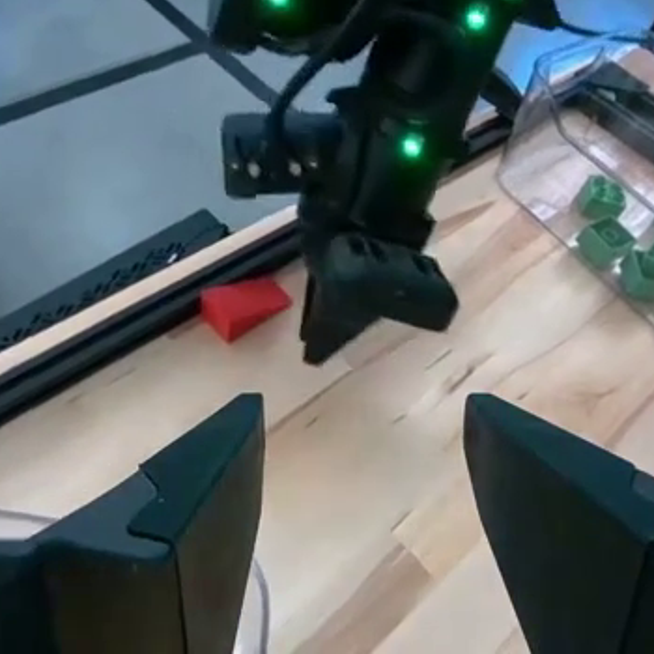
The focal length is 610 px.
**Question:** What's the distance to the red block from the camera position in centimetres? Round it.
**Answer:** Roughly 40 cm

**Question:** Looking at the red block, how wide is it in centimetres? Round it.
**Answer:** Roughly 3 cm

